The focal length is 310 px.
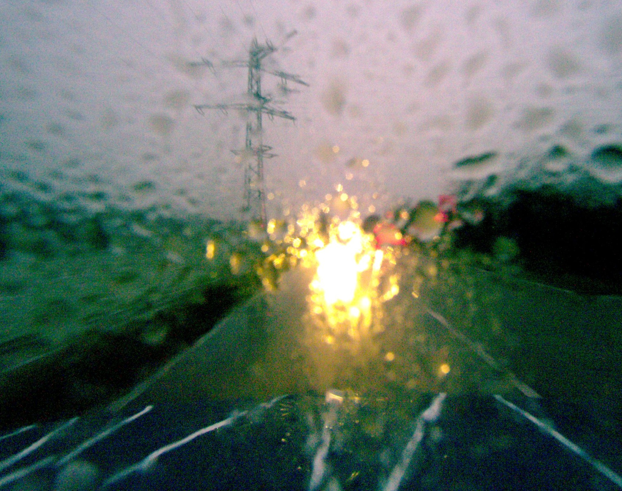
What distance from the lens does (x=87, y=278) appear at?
110ft

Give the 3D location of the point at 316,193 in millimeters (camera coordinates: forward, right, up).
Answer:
(2673, 66, 445)

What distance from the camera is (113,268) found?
42.1 metres

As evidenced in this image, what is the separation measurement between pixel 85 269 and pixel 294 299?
142 ft

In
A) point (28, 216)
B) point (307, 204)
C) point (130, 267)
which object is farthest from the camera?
point (28, 216)

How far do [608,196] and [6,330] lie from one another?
29274mm

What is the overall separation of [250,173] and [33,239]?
5605cm

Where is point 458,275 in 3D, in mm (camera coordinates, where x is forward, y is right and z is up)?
(11521, 5652, -1160)

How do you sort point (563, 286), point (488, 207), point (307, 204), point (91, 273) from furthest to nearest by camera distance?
1. point (91, 273)
2. point (488, 207)
3. point (563, 286)
4. point (307, 204)

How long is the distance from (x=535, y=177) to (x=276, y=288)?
653 inches

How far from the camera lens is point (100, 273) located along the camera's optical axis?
3764 cm

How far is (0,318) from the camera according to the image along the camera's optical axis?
17881 mm

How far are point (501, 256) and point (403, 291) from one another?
13.6 m

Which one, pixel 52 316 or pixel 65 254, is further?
pixel 65 254

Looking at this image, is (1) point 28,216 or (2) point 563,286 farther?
(1) point 28,216

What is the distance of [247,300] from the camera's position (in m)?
8.60

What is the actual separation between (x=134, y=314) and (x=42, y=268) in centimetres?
3715

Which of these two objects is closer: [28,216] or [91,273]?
[91,273]

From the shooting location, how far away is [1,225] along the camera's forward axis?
66.1 metres

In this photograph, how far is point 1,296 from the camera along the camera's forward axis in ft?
80.0

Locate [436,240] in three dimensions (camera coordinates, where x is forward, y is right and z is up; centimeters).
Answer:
(3229, 1349, 49)

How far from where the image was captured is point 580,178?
15.7 meters

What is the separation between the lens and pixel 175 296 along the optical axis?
2111 centimetres
